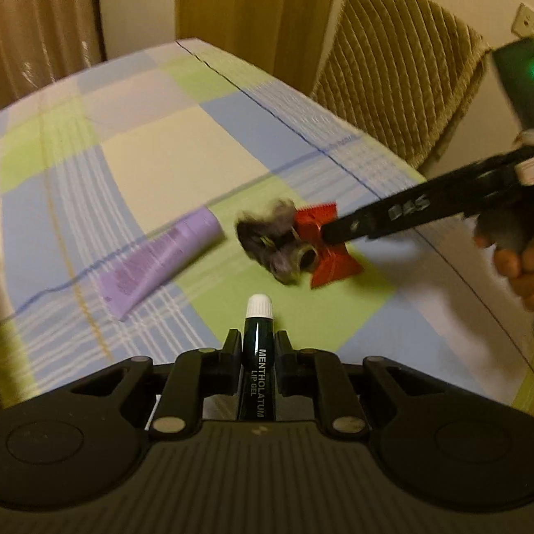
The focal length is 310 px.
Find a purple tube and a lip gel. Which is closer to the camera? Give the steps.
Purple tube: pixel (161, 263), depth ~ 22.4 cm
Lip gel: pixel (258, 341), depth ~ 14.0 cm
Compare the depths: 14.0 < 22.4
Closer: lip gel
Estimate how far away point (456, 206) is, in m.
0.12
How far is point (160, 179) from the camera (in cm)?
29.4
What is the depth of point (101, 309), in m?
0.21
